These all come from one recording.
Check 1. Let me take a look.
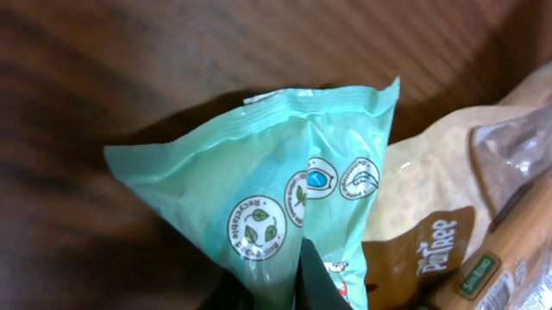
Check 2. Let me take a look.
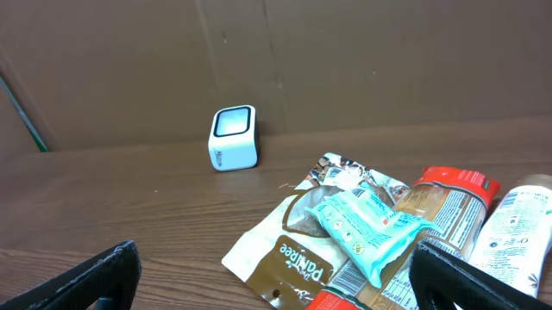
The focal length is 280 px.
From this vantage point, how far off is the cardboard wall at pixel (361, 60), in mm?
534 millimetres
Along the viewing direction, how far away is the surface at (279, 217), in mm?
346 millimetres
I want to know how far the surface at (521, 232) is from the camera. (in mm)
249 millimetres
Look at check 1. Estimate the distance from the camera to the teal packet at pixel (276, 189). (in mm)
79 millimetres
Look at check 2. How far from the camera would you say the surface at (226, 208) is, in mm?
430 millimetres
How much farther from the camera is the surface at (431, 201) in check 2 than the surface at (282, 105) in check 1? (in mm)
214 millimetres
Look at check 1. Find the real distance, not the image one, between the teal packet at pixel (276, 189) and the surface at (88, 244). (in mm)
55 millimetres
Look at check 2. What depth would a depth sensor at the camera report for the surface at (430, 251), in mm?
83 millimetres
